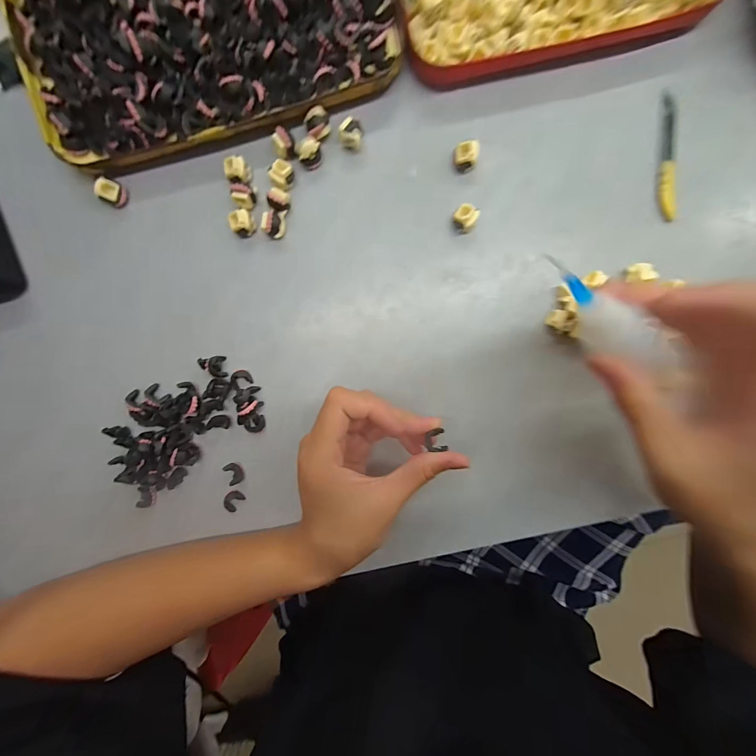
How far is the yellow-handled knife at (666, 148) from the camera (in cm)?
22.0
